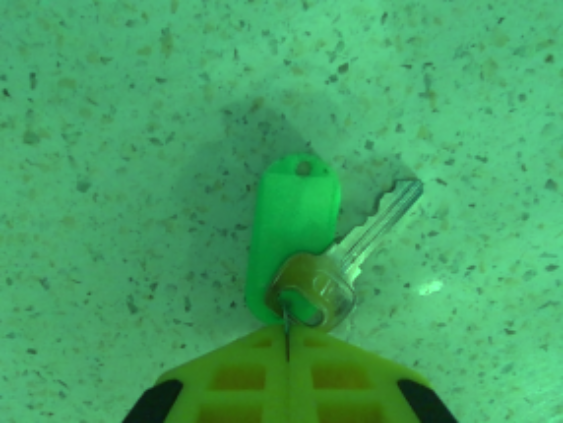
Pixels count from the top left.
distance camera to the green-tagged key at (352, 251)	9.6 cm
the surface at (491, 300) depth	10.0 cm
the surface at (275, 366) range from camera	6.9 cm
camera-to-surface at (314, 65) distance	8.5 cm
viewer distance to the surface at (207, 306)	9.9 cm
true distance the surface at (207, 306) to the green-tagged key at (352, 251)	4.4 cm
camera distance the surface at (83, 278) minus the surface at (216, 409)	3.9 cm
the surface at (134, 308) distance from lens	9.9 cm
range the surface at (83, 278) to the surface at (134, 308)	1.7 cm
